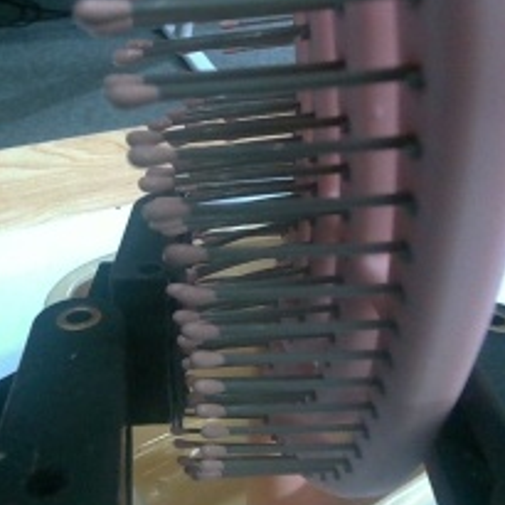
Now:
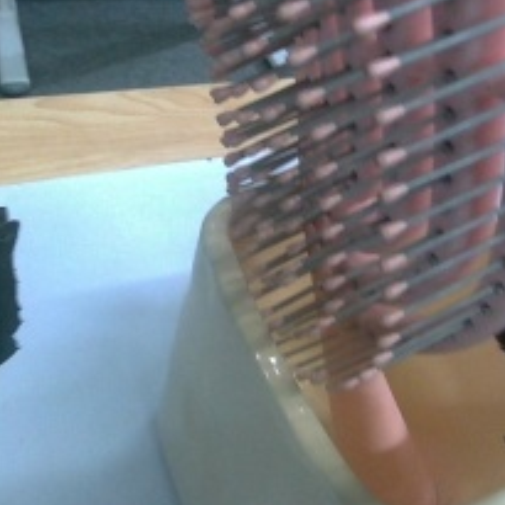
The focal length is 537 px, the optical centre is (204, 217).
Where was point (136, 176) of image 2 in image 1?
[45, 231]
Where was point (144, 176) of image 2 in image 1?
[52, 230]
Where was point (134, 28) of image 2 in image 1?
[71, 67]
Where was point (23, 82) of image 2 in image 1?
out of view
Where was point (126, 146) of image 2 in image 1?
[39, 200]
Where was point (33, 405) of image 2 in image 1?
out of view
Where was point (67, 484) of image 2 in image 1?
out of view
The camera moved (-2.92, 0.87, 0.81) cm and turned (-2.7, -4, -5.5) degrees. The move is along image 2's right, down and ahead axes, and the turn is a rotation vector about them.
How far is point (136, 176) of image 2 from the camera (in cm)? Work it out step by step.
Same point in image 1: (45, 231)
Lens distortion: small
With the camera's turn undone = (45, 231) rotated by (2.7, 4, 5.5) degrees = (86, 192)
Parallax in x = 86 - 136 = -50 px
Pixels from centre = 86 - 204 = -118 px
Depth = (focal length × move right - pixels from centre × move ahead) / parallax = (537 × (-2.92) - (-118) × 0.81) / (-50) = (-1568.04 - (-95.58)) / (-50) = -1472.46 / (-50) = 29.4 cm
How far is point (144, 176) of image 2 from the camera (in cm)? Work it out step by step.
Same point in image 1: (52, 230)
Lens distortion: small
With the camera's turn undone = (52, 230) rotated by (2.7, 4, 5.5) degrees = (92, 192)
Parallax in x = 92 - 144 = -52 px
Pixels from centre = 92 - 204 = -112 px
Depth = (focal length × move right - pixels from centre × move ahead) / parallax = (537 × (-2.92) - (-112) × 0.81) / (-52) = (-1568.04 - (-90.72)) / (-52) = -1477.32 / (-52) = 28.4 cm
